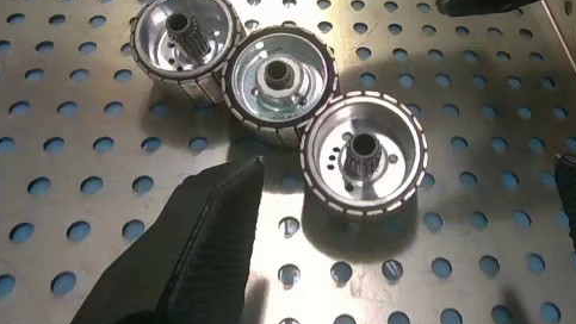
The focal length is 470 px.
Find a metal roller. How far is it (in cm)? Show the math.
Location: (187, 29)
Endpoints: (133, 22), (229, 53)
Size in pixels = √((229 - 133)² + (53 - 22)²) = 101 px
Real size ≈ 3.6 cm
Distance from the camera = focal length · real size / size in pixels = 470 · 3.6 / 101 = 16.8 cm
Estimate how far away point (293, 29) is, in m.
0.158
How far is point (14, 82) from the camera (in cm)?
16.0
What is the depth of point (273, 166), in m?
0.159
